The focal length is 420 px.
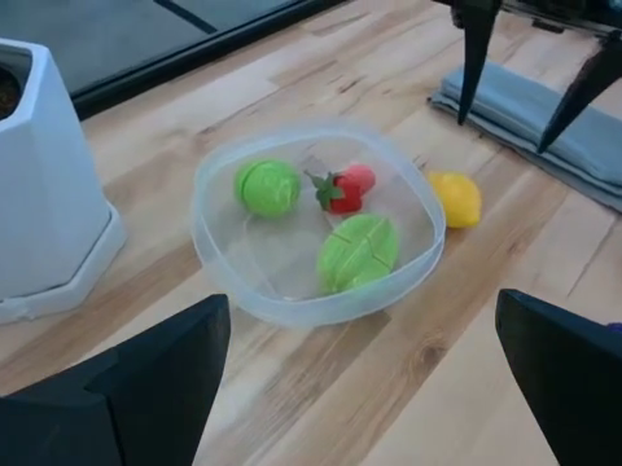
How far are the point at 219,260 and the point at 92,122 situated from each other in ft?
0.842

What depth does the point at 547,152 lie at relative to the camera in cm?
41.2

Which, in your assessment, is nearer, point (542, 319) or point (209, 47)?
point (542, 319)

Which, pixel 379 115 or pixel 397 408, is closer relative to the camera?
pixel 397 408

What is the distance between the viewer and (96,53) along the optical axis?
221.0 cm

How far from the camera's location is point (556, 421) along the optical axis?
8.1 centimetres

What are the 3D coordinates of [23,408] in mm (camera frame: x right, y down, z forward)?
(-31, 19, 45)

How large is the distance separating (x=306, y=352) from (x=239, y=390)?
50 millimetres

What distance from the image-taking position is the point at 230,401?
0.265 meters

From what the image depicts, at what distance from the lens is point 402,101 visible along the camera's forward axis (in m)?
0.469

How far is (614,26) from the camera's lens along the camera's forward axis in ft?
0.810

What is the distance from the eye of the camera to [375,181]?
36.8cm

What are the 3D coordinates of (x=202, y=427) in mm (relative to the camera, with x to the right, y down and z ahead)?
(-23, 42, 90)

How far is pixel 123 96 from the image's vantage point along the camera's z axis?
451mm

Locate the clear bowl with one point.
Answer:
(292, 297)

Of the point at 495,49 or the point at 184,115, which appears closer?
the point at 184,115

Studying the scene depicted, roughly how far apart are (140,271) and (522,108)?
407 millimetres

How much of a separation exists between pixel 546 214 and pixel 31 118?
15.30 inches
